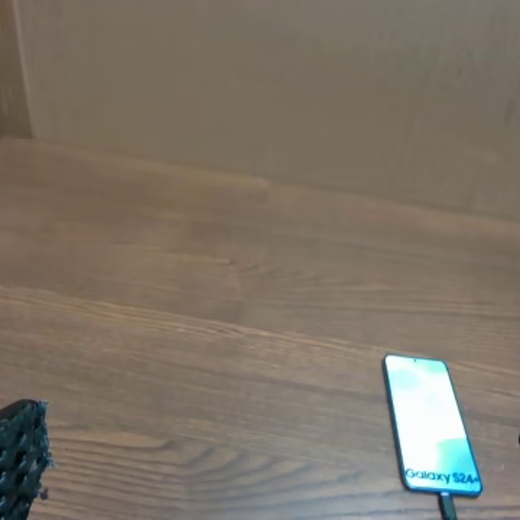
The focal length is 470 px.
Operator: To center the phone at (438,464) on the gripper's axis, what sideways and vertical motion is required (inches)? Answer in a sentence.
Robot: 6.2 inches to the right and 11.9 inches down should do it.
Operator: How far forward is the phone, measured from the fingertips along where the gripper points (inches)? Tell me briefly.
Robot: Roughly 9.7 inches ahead of the tips.
